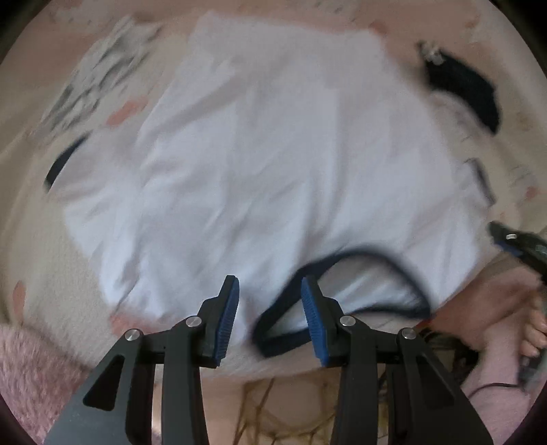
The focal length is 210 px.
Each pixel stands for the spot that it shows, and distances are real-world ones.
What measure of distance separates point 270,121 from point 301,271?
0.130 m

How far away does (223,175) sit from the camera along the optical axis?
15.1 cm

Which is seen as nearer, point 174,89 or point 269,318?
point 269,318

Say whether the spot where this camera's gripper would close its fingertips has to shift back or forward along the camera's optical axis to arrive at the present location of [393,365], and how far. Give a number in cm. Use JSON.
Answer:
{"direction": "back", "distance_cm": 7.2}

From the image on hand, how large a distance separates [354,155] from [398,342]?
0.158 m

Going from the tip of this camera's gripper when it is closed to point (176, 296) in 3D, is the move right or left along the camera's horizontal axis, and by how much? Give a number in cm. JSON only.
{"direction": "left", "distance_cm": 6.2}

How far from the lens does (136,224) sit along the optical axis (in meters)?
0.134

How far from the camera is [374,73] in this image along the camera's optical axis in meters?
0.230

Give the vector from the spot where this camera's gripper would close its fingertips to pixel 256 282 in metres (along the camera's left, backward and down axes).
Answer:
(0.009, -0.004, 0.000)

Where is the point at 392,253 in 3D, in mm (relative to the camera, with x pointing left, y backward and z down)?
(-100, -153, 20)

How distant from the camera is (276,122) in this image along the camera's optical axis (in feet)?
0.560

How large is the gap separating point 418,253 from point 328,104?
172 mm

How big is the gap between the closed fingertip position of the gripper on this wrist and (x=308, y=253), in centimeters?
3.4

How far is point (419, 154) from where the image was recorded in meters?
0.191

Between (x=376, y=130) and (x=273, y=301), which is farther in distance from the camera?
(x=376, y=130)

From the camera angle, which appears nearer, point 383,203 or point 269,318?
point 269,318

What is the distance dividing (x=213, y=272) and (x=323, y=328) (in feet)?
0.272

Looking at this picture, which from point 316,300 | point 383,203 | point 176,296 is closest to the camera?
point 316,300

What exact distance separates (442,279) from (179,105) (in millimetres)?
311

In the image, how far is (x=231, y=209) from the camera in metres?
0.145

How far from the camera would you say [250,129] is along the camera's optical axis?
0.543ft

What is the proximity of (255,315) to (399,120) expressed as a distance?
269 millimetres

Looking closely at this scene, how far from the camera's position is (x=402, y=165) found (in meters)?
0.180

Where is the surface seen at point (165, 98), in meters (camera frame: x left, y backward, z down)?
(0.109, -0.168, -0.136)

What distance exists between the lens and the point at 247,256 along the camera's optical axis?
5.43 inches

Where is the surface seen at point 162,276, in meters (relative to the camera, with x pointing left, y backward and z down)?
(0.074, -0.127, 0.032)

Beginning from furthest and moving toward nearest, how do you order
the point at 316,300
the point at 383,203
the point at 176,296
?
the point at 383,203 > the point at 176,296 > the point at 316,300
